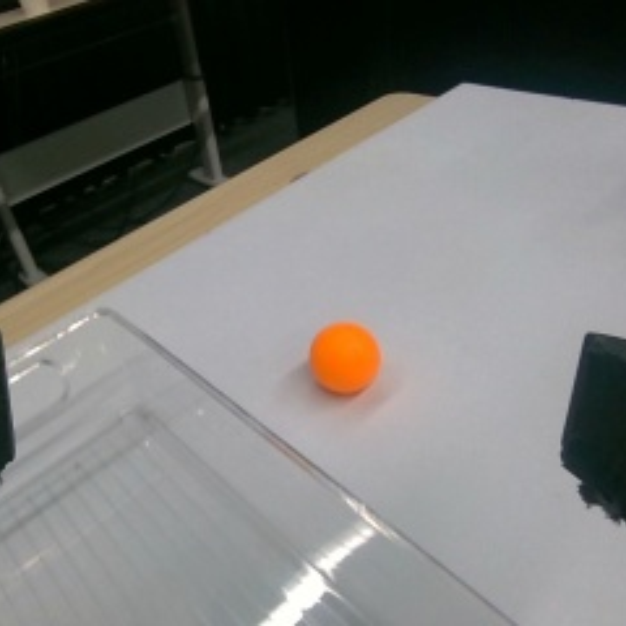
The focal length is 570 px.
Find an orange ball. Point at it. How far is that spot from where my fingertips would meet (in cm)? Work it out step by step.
Where the fingertips would meet: at (285, 350), depth: about 11.4 cm
Orange ball: at (345, 358), depth: about 31.4 cm
Ahead = object depth - fingertip depth = 31.4 - 11.4 = 20.0 cm
Right of the fingertips: about 5.0 cm
Down from the fingertips: about 1.8 cm
Distance = sqrt(ahead^2 + right^2 + down^2) = sqrt(20.0^2 + 5.0^2 + 1.8^2) = 20.7 cm
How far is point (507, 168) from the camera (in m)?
0.505
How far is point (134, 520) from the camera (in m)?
0.292
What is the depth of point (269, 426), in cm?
32.8
